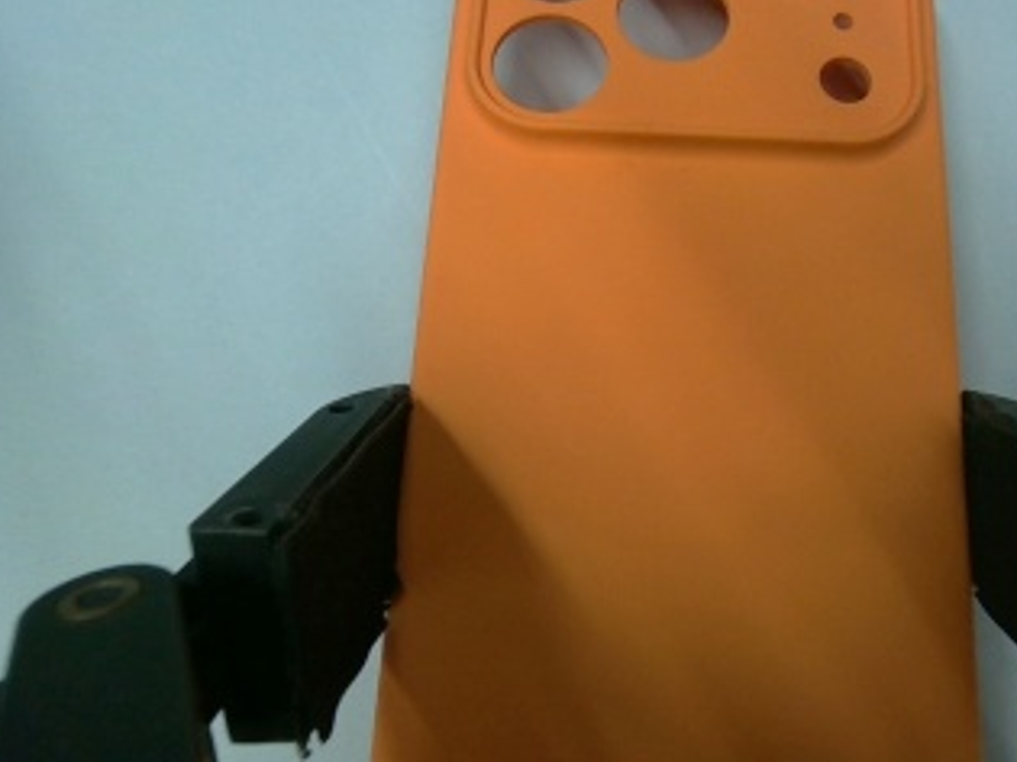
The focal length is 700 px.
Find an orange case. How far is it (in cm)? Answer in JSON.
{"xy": [689, 592], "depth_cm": 7.8}
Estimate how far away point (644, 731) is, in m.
0.075
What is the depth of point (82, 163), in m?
0.128
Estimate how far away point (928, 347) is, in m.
0.085
